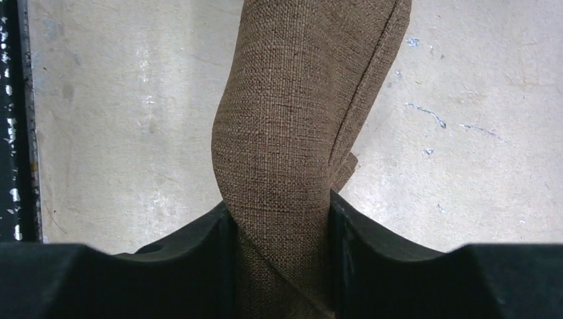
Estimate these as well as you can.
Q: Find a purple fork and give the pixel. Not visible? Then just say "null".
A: null
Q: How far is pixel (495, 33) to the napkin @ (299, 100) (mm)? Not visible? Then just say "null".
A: 169 mm.
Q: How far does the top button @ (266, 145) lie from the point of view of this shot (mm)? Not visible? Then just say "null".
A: null
